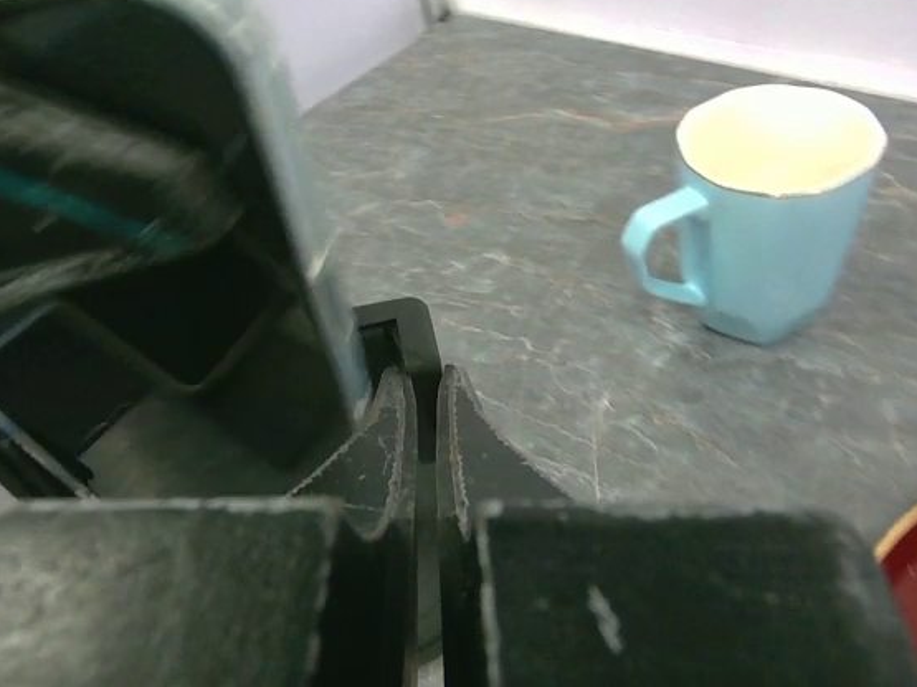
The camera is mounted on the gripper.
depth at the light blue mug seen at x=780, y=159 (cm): 30.9
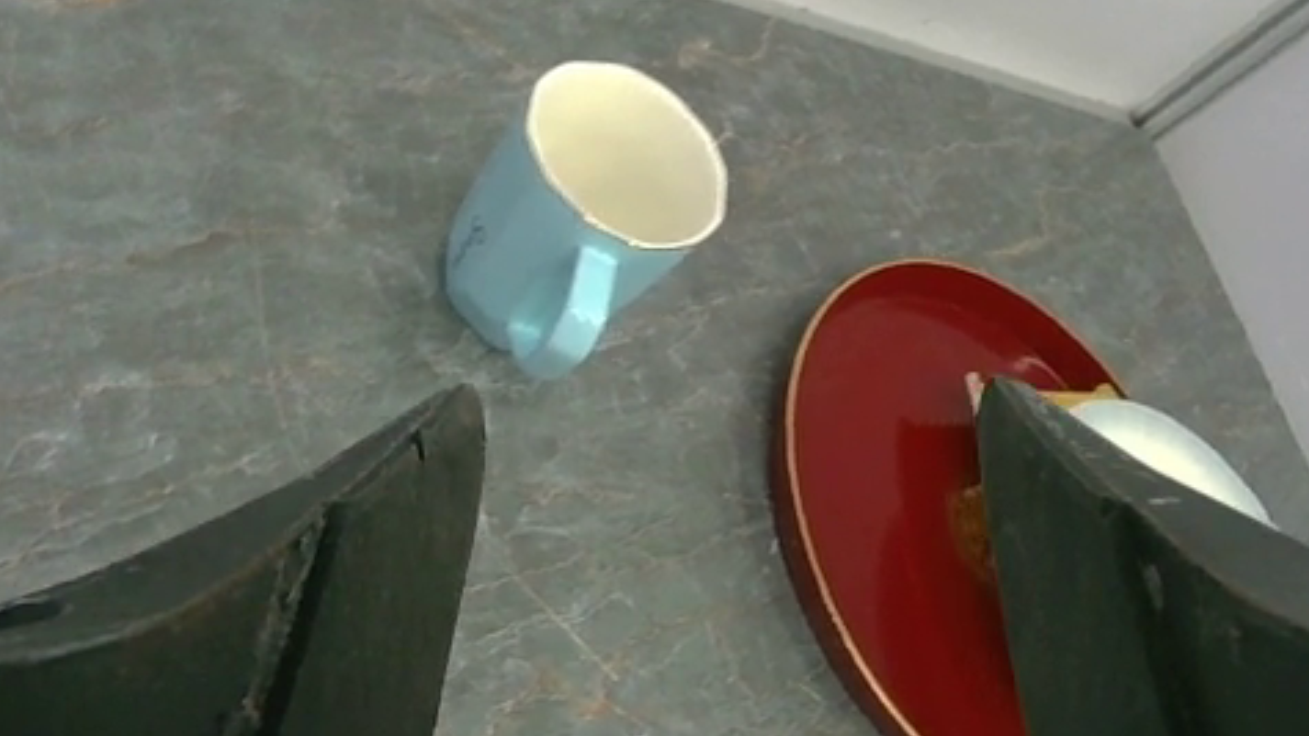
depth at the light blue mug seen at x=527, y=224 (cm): 38.6
